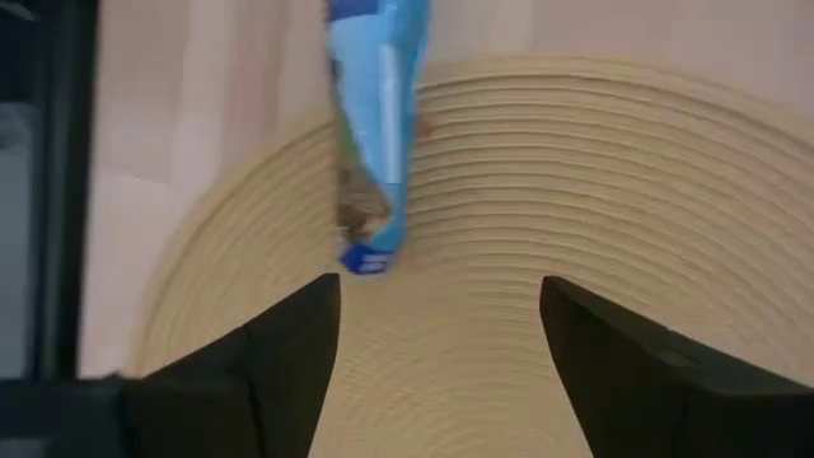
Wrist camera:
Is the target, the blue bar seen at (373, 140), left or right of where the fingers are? left
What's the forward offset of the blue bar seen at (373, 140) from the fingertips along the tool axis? 0.040 meters
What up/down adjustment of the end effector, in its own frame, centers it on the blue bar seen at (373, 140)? up: 0.035 meters
